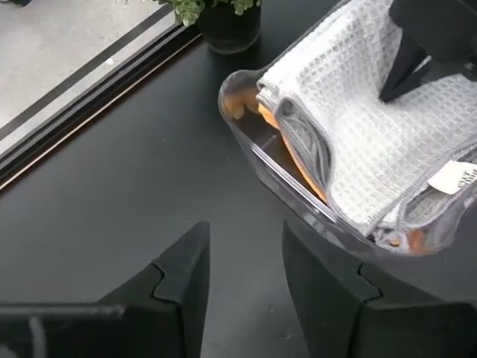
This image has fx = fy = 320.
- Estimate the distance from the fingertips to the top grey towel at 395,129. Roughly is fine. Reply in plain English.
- The gap between the jaw tips and the top grey towel at 395,129 is about 9 inches.
